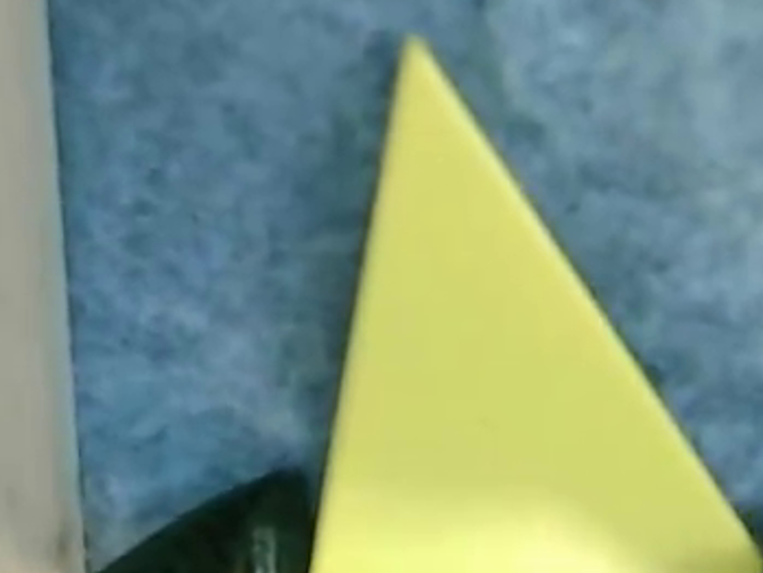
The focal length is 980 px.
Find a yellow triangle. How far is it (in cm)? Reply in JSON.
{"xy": [525, 521], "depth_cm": 10.7}
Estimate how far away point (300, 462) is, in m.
0.11
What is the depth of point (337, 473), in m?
0.11
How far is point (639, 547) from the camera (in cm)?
10.8
